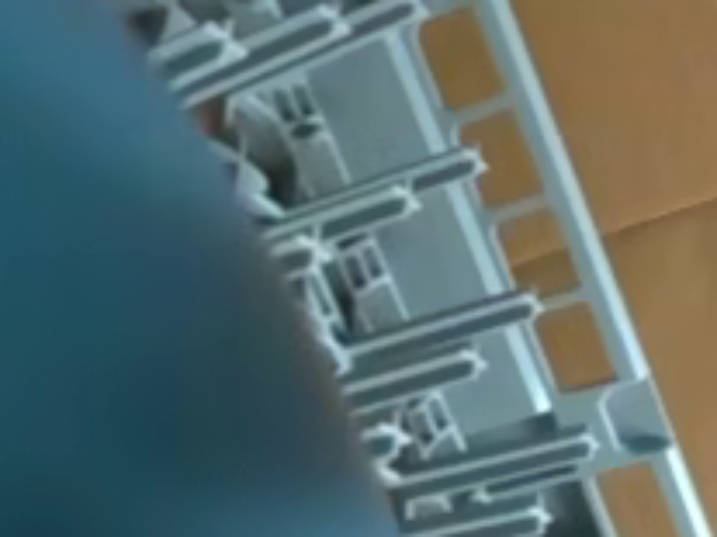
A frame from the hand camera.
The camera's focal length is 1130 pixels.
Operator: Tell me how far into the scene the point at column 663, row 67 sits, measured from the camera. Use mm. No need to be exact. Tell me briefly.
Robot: That's 438 mm.
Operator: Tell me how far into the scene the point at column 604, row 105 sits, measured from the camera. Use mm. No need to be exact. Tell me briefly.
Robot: That's 455 mm.
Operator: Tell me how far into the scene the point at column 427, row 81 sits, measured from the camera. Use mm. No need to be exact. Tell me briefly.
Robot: That's 442 mm.
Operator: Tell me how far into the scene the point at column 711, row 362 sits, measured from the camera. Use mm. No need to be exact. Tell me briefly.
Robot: That's 467 mm.
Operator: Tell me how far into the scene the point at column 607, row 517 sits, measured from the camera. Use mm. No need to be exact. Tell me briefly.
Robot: That's 459 mm.
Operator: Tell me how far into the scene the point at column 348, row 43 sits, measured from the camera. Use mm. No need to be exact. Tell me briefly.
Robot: That's 432 mm.
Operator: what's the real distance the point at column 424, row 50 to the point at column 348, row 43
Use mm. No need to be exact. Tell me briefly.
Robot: Roughly 32 mm.
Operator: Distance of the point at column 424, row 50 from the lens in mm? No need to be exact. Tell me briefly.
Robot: It's 445 mm away.
